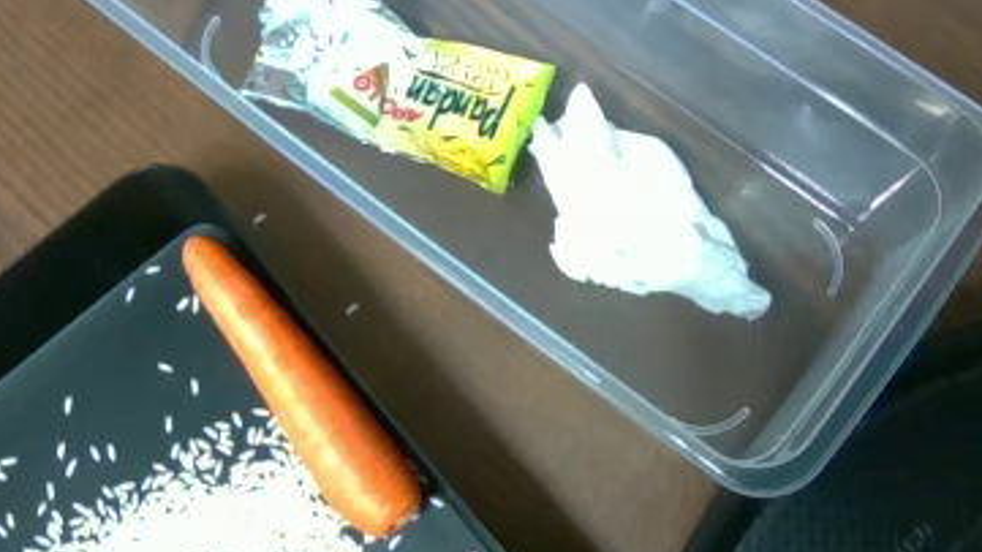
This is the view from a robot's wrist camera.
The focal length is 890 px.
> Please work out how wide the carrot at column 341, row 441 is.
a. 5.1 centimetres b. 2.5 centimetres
b. 2.5 centimetres
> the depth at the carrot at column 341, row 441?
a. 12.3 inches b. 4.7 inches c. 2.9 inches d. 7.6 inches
a. 12.3 inches
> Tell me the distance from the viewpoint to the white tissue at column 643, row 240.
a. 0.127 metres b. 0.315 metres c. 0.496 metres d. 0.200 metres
b. 0.315 metres
